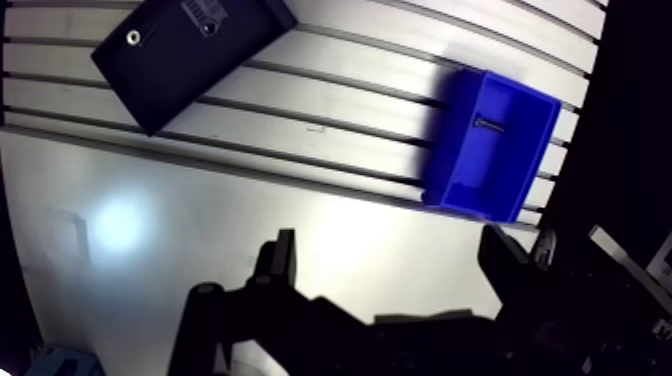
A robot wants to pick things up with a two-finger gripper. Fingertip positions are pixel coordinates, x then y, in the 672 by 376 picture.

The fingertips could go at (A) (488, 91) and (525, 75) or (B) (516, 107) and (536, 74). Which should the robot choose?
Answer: B

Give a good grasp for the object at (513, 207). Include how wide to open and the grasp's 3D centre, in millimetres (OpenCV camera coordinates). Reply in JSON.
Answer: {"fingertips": [[435, 127], [473, 140]], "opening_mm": 48, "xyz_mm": [143, -62, 391]}

